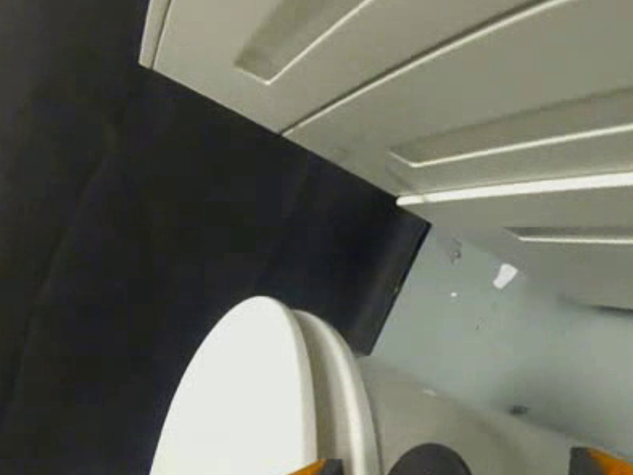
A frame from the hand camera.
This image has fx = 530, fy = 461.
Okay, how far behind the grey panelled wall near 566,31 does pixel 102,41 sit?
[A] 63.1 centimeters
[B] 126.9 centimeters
A

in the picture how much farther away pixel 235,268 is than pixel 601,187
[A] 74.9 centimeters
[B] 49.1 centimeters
A

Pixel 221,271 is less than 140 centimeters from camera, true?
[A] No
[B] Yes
B

